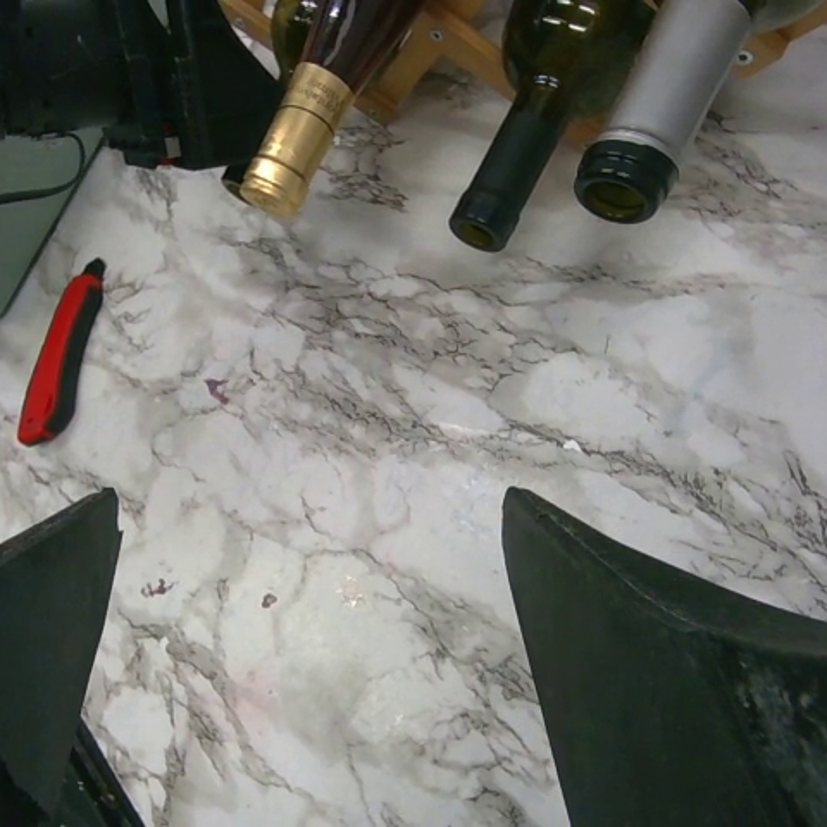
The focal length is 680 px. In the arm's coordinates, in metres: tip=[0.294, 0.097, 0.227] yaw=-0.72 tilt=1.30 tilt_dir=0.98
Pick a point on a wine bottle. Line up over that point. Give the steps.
Wine bottle: pixel (626, 180)
Going straight down, the gripper lands at: (507, 614)
Offset right in the image ≈ 0.080 m
Offset up in the image ≈ 0.104 m
Image right, in the arm's axes = (cos(yaw), sin(yaw)) = (cos(-0.72), sin(-0.72)) = (0.752, -0.659)
Image up, in the arm's axes = (-sin(yaw), cos(yaw)) = (0.659, 0.752)
Move = offset right × image right + offset up × image up = 0.080 × (0.752, -0.659) + 0.104 × (0.659, 0.752) = (0.129, 0.025) m
Target = tip + move = (0.294, 0.097) + (0.129, 0.025) = (0.423, 0.122) m
Length of the move = √(0.129² + 0.025²) = 0.131 m
Lined up already (within 0.02 m)? 0.131 ≥ 0.02, so no
